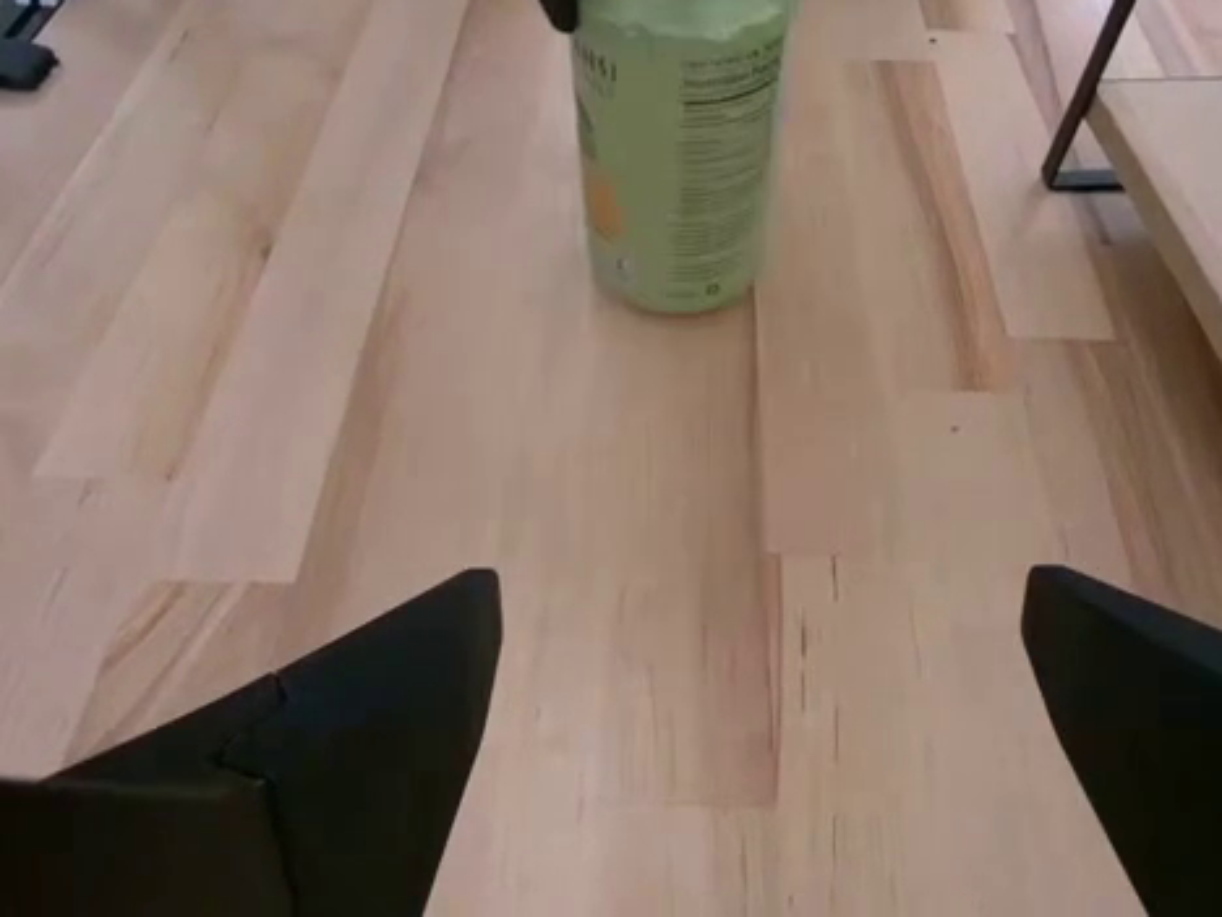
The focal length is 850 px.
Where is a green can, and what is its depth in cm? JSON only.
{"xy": [680, 40], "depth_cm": 22.3}
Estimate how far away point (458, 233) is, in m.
0.33
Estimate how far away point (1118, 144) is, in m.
0.31
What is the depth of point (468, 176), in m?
0.35
